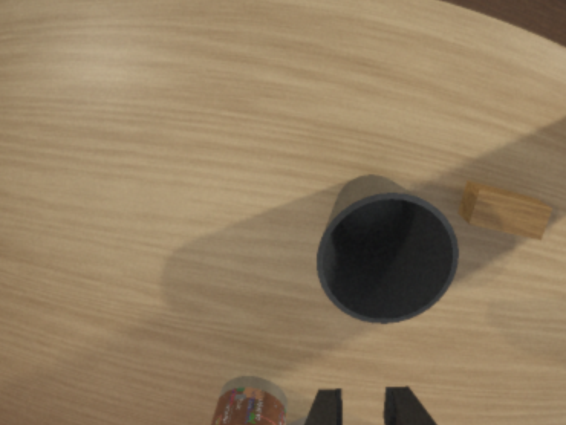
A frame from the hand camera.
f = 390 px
(1) Operator check: the cup left or right of TCP?
Solution: Confirmed: right.
(2) Please report the left/right offset of the block at pixel (504, 210) from the gripper. Answer in centimeters.
Solution: 10.2 cm right to line up with the block at pixel (504, 210).
(3) Sideways and up-down adjustment to point the claw at the spot at pixel (344, 109) in centimeters?
Solution: Adjust 0.4 cm left and 10.4 cm up.
(4) Quick check: fingertips to the cup, along the approach axis, how far in centimeters?
Solution: 12.4 cm from the fingertips.
(5) Distance from the jaw tips to the block at pixel (504, 210) along the approach axis in centimeters?
Solution: 12.3 cm ahead.
